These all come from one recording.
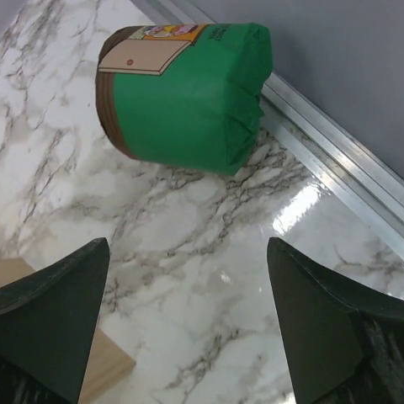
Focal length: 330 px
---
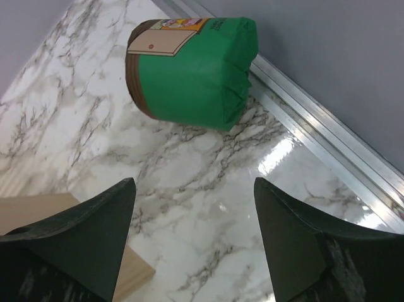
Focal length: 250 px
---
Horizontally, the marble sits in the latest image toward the left.
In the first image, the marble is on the left.
